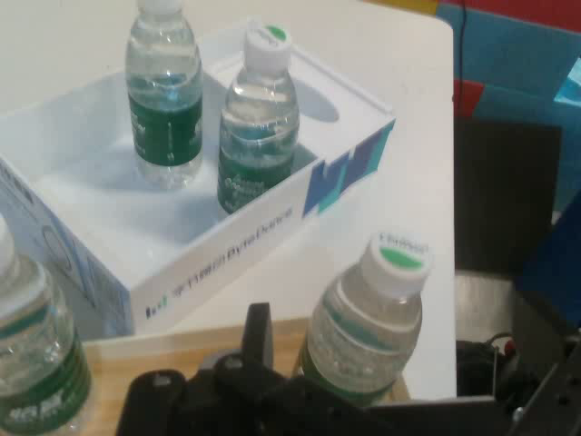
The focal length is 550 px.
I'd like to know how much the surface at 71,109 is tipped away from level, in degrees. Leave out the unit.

87

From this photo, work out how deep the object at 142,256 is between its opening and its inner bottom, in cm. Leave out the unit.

7.6

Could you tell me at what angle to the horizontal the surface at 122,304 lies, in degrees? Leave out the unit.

89

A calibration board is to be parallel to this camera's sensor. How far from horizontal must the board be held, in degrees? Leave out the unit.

42

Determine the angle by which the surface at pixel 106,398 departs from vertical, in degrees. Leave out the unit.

89

